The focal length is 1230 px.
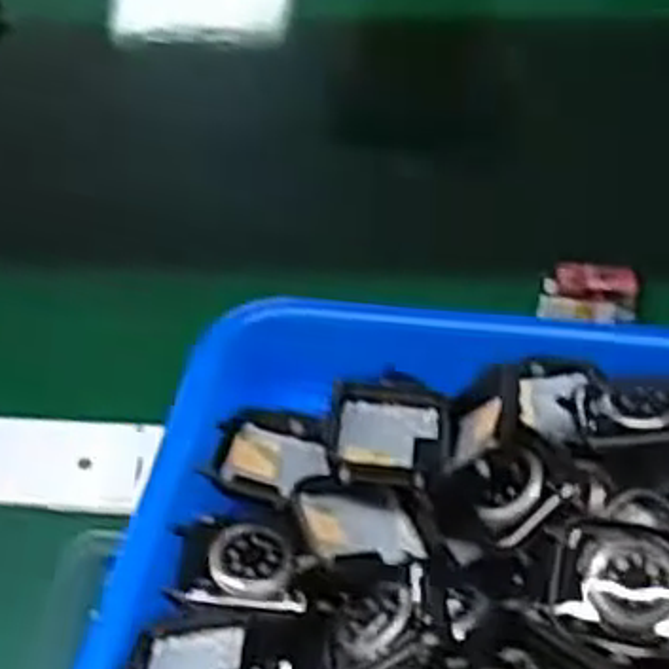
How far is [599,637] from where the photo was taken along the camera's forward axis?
0.31 metres

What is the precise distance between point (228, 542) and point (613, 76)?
34.36 inches

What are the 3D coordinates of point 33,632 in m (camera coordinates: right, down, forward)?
(-0.096, 0.095, 0.390)

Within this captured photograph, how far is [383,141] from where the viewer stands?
1.16 metres

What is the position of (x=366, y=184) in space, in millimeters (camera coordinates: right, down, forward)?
(30, -139, 1143)

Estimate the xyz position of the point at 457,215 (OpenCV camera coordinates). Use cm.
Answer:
(11.5, -11.1, 114.4)

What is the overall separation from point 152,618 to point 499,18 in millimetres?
903

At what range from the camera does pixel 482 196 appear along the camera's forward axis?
45.15 inches

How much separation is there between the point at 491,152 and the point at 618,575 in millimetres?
875

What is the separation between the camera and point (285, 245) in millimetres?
1091

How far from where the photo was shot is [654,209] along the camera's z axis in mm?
1115

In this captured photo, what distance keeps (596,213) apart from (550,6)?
0.19m

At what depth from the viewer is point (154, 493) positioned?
37.4cm

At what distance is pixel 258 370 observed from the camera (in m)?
0.42

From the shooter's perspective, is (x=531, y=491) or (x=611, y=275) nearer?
(x=531, y=491)

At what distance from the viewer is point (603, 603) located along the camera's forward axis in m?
0.32

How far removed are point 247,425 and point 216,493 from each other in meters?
0.03

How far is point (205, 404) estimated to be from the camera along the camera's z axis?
40.2 cm

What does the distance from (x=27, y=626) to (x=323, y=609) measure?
0.11 m
